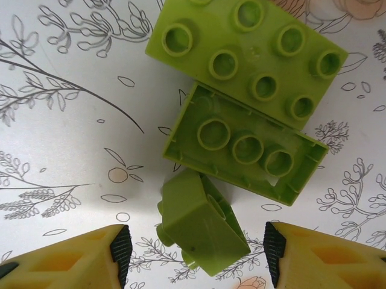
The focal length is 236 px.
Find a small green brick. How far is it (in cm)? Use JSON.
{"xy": [202, 226], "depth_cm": 8.2}
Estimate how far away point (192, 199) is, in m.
0.09
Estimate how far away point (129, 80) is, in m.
0.09
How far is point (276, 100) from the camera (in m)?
0.08
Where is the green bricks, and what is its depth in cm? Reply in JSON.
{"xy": [247, 54], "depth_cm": 7.7}
